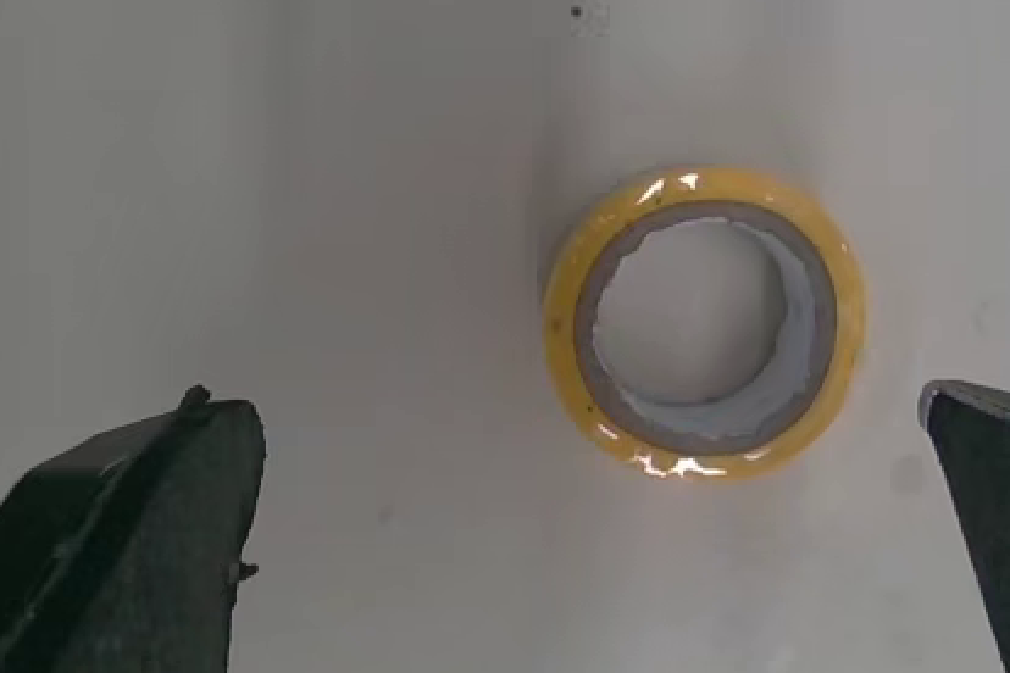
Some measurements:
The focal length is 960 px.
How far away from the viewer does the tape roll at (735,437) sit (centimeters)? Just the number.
13.6
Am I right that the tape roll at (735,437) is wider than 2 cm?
Yes.
